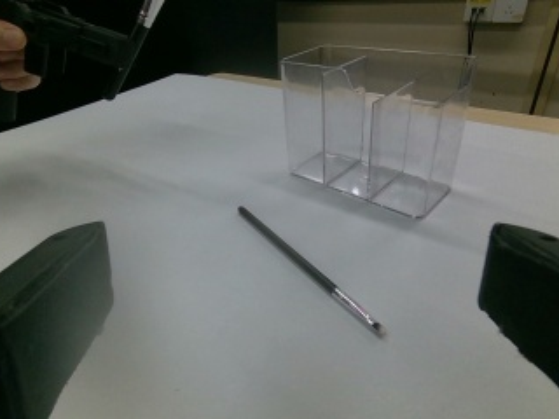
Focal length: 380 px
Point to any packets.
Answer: No packets visible.
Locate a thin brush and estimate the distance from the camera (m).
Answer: (308,267), 0.24 m
